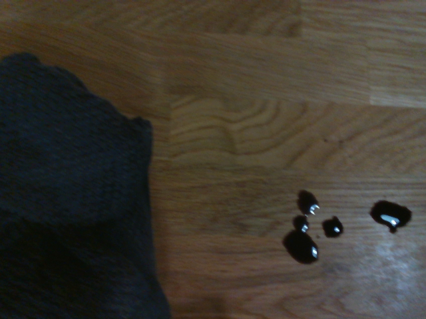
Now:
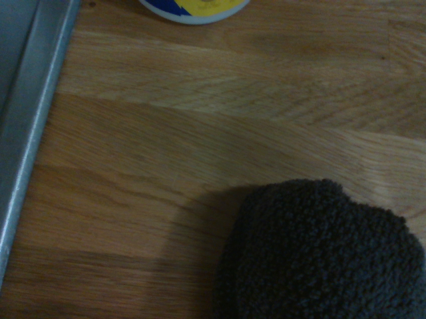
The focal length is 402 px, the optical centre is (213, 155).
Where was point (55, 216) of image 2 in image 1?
out of view
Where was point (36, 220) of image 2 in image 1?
out of view
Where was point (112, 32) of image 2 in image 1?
out of view
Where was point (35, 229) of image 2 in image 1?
out of view
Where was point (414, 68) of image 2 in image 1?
out of view
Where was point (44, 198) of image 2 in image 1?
out of view
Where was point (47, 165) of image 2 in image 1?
out of view
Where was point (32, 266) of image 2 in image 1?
out of view
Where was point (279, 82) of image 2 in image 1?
out of view
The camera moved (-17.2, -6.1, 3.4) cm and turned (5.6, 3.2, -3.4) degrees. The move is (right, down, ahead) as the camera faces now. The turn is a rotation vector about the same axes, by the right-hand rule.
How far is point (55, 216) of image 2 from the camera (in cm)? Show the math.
In image 1: out of view, so can't triangulate
Estimated depth ~ 23.7 cm
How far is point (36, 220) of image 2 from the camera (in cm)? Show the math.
In image 1: out of view, so can't triangulate
Estimated depth ~ 23.5 cm
